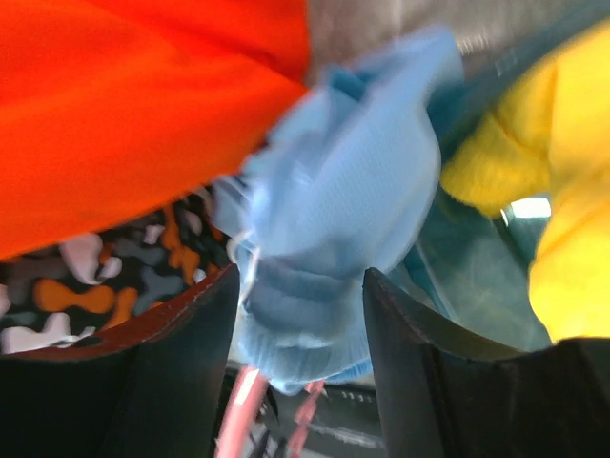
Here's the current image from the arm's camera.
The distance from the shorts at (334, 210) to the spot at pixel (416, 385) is 9.3 cm.
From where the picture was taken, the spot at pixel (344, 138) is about 15.0 cm away.
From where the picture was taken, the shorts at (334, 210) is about 15.3 cm away.
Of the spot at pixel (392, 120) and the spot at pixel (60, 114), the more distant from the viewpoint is the spot at pixel (60, 114).
